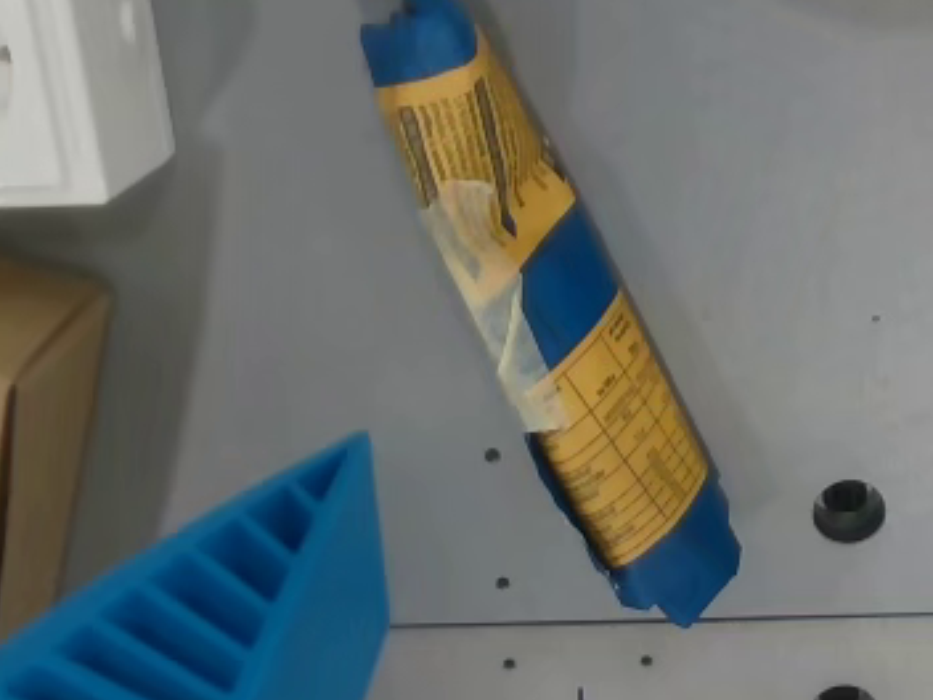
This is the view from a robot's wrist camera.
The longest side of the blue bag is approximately 14.9 cm.
